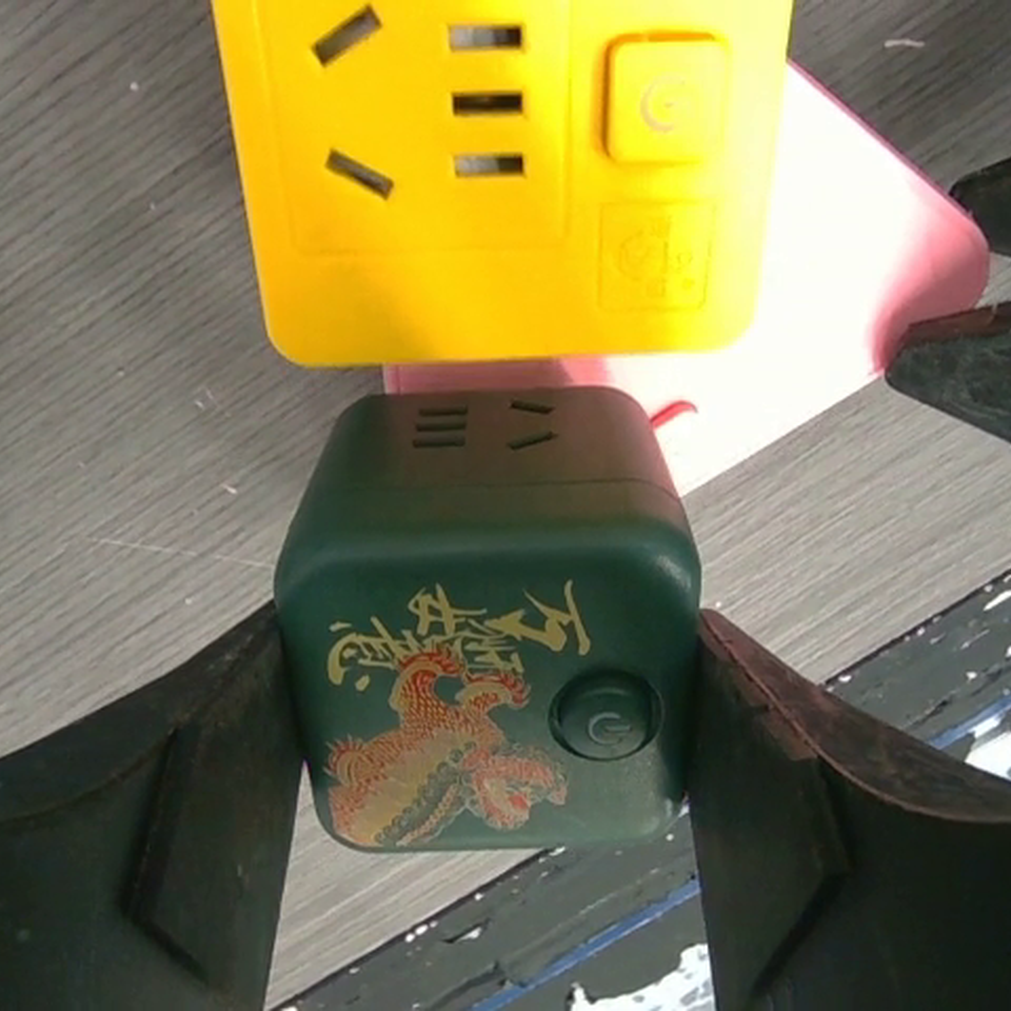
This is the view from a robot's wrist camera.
Looking at the dark green cube plug, how wide is it?
Answer: approx. 0.054 metres
Which one is closer up, the pink power strip or the dark green cube plug?
Answer: the dark green cube plug
